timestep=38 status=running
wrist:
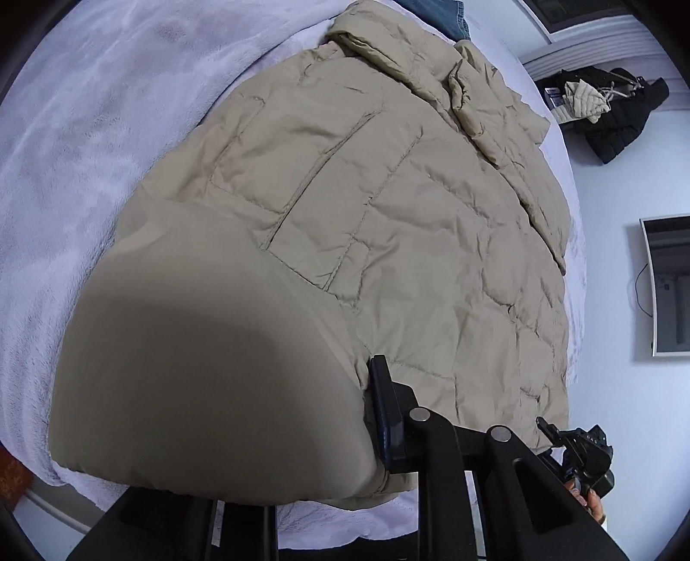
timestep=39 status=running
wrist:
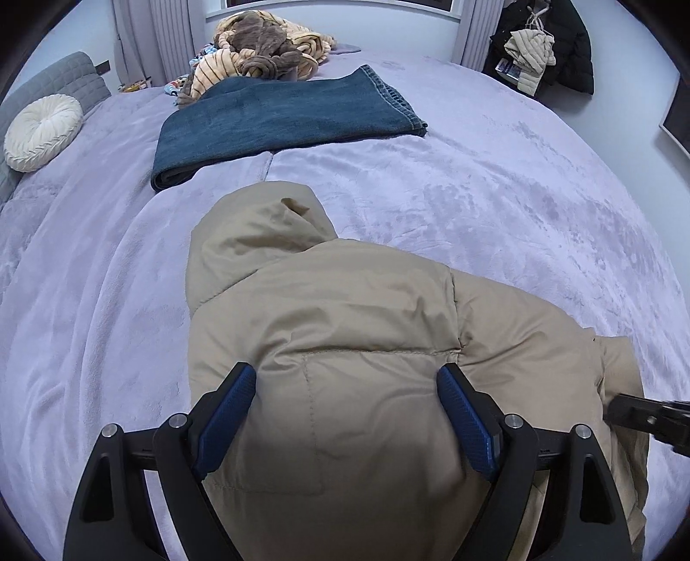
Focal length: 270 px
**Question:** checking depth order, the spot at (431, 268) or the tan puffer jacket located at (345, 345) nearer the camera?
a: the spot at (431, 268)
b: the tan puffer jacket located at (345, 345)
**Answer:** b

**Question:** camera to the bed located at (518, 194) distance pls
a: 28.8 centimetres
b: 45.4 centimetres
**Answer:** a

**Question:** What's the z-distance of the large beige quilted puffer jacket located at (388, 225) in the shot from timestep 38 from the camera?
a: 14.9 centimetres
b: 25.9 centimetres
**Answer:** a

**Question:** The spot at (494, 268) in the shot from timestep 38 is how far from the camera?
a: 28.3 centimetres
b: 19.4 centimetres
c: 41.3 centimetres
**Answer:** b

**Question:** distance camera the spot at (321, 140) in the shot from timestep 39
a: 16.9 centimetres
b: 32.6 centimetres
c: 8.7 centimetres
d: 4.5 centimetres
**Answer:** b

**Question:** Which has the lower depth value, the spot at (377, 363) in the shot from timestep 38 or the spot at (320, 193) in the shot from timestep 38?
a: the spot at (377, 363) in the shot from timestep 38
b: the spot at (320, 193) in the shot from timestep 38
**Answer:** a

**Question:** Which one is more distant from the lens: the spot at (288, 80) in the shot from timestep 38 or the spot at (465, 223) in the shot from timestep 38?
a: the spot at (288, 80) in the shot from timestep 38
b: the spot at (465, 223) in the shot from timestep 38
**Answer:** b

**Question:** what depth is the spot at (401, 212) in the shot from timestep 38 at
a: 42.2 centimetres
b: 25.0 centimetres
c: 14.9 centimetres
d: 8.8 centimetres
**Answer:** c

